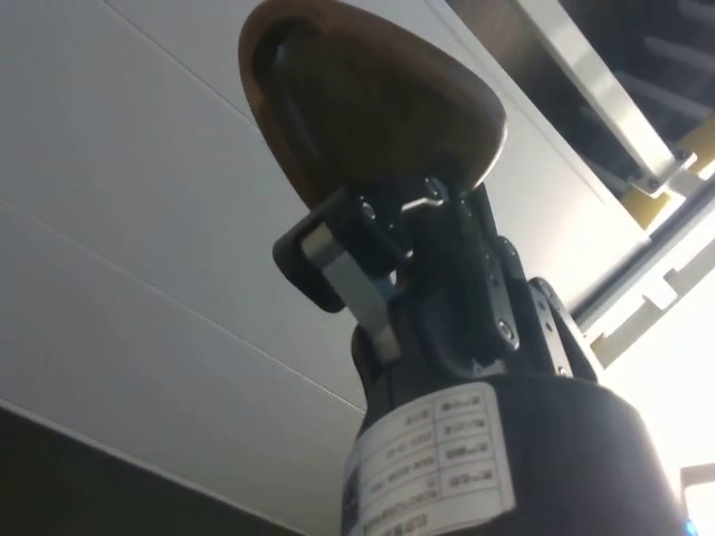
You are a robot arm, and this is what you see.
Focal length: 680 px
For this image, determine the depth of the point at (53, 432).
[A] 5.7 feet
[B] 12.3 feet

A

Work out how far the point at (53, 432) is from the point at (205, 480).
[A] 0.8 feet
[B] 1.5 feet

B

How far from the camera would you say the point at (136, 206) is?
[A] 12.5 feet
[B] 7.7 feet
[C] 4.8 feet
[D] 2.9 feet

C

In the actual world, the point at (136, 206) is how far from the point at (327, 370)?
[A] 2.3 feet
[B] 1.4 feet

A

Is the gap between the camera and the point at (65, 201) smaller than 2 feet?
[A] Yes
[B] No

B

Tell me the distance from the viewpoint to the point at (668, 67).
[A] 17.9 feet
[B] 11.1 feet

B

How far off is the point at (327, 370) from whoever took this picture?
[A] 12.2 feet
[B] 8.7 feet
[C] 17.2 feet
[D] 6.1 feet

D

